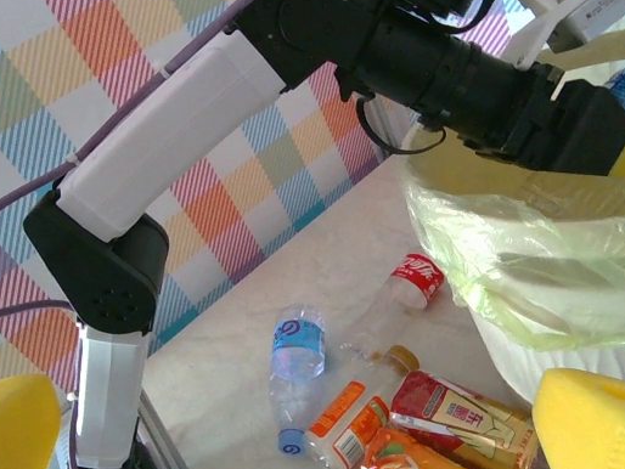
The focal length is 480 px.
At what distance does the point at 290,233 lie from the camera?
1.01 m

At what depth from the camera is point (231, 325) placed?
0.80 m

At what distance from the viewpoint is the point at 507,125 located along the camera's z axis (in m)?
0.32

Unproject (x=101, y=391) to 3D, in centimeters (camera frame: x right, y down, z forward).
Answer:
(-19.0, 14.1, 42.3)

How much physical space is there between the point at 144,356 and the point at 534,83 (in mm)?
371

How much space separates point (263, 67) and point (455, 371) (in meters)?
0.43

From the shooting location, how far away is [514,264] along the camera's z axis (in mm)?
305

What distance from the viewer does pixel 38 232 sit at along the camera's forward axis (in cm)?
32.6

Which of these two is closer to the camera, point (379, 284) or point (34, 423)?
point (34, 423)

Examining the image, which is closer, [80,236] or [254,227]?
[80,236]

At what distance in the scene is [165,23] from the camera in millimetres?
748

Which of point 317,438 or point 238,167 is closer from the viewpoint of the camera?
point 317,438

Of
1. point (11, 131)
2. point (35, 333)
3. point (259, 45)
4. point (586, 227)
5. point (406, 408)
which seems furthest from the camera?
point (35, 333)

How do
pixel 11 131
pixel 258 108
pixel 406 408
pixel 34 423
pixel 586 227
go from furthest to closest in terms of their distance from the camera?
1. pixel 11 131
2. pixel 406 408
3. pixel 258 108
4. pixel 586 227
5. pixel 34 423

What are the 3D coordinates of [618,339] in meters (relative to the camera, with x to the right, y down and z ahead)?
(0.186, 0.064, 0.301)

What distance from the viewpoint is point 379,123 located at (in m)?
1.06

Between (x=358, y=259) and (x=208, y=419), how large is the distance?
13.34 inches

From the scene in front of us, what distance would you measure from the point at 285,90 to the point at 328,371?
434mm

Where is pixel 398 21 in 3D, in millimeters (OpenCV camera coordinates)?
(55, -137, 305)

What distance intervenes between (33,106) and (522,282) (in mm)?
683

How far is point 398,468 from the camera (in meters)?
0.45

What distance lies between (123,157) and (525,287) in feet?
0.92

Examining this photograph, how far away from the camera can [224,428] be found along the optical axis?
64.0 centimetres
